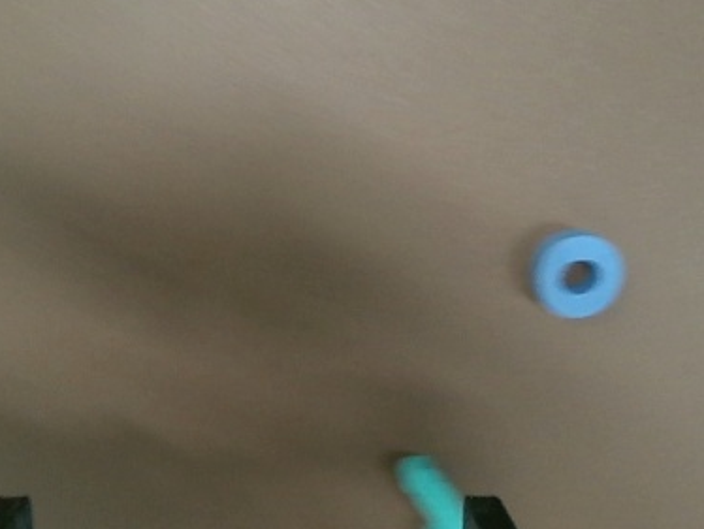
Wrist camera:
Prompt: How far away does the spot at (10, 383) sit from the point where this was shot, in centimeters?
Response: It's roughly 21.0 centimeters from the lens.

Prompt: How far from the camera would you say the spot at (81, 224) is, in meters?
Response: About 0.200 meters from the camera.

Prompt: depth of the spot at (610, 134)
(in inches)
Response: 8.3 inches.

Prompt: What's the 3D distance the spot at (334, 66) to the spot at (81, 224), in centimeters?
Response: The distance is about 8.3 centimeters.

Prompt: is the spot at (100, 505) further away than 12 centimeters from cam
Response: yes

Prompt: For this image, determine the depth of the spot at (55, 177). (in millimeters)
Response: 195 millimeters from the camera.

